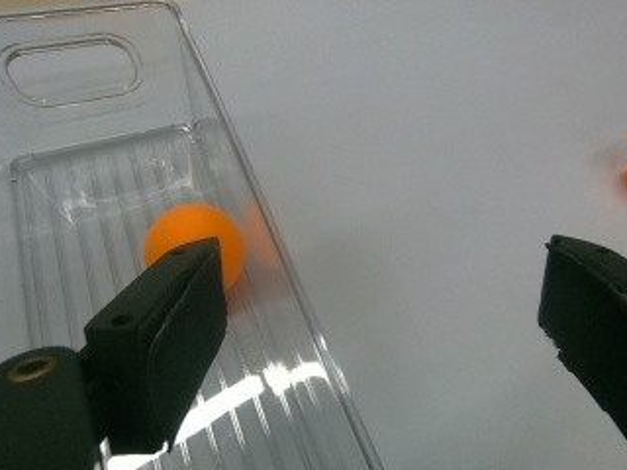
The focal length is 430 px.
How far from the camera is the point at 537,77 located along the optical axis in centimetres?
30.3

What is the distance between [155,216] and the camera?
0.217 meters

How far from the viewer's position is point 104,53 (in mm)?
269

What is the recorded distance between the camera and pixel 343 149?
25.1 cm

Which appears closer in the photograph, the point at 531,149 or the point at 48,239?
the point at 48,239

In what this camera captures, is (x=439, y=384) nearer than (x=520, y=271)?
Yes

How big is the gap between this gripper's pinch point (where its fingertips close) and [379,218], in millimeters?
119

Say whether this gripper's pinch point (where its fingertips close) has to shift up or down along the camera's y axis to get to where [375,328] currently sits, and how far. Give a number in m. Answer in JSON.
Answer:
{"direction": "down", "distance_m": 0.036}

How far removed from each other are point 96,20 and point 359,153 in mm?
143

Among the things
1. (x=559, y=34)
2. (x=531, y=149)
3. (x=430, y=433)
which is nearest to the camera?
(x=430, y=433)

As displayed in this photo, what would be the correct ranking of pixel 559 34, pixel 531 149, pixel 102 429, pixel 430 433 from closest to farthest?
1. pixel 102 429
2. pixel 430 433
3. pixel 531 149
4. pixel 559 34

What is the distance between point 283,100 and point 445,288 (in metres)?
0.150

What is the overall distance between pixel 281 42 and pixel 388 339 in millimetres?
214

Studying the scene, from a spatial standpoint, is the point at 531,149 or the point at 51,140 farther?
the point at 531,149

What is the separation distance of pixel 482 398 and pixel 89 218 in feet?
0.668

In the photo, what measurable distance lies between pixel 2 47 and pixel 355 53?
200mm

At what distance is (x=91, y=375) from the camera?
0.220 feet

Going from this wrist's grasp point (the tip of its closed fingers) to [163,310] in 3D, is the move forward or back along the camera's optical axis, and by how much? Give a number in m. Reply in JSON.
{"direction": "back", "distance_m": 0.041}

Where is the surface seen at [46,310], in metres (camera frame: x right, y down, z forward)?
(-0.115, 0.033, 0.190)

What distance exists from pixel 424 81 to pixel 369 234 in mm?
133

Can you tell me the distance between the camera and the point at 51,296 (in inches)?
7.61

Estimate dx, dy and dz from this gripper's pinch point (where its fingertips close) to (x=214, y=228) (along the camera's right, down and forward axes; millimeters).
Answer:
(-58, -10, 66)

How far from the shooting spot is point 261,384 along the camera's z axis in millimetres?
181

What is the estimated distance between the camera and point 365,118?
26.6 cm

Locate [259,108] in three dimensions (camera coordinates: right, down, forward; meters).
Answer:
(-0.032, -0.077, 0.261)

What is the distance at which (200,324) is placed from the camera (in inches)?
3.34

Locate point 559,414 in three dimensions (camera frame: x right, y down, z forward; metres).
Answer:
(0.111, 0.081, 0.183)
